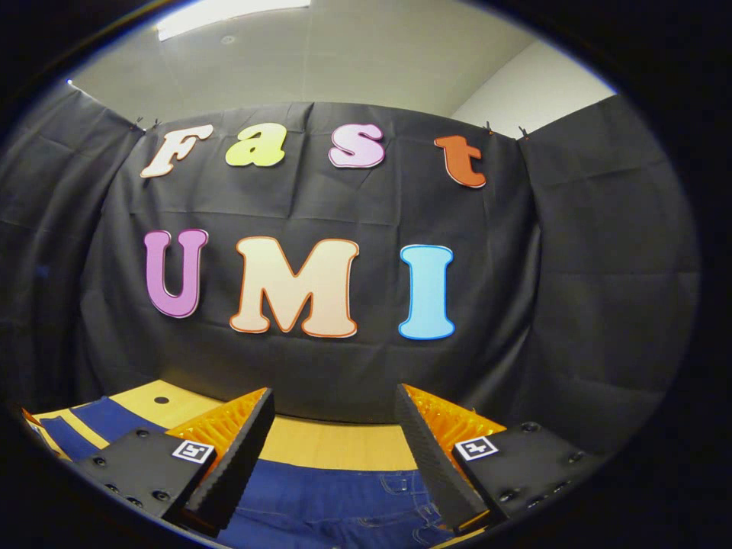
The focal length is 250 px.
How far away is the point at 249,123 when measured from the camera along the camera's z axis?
0.801 metres

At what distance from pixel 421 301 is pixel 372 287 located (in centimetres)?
14.5

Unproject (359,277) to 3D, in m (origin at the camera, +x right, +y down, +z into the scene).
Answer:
(-0.018, 0.011, 0.678)

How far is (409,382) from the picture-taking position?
2.063 ft

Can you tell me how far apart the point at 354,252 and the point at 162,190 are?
2.815 ft

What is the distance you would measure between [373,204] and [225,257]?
49.4 centimetres

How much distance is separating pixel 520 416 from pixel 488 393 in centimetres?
19.9

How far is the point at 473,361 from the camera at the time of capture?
0.663m

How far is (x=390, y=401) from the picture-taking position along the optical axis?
62.4 centimetres

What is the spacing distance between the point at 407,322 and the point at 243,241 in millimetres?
553

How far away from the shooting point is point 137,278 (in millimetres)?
578

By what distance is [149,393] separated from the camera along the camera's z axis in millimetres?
503

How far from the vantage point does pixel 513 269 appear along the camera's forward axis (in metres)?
0.731

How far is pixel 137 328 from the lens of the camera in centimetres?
56.7

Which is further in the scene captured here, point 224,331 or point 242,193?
point 242,193

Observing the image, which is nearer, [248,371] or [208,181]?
[248,371]

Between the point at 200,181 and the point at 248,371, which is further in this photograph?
the point at 200,181

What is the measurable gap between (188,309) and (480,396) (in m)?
0.991

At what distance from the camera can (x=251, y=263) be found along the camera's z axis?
2.164 feet

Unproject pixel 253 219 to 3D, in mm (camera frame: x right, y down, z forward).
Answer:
(-347, -200, 691)

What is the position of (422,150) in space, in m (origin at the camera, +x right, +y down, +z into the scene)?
(0.226, -0.530, 0.806)
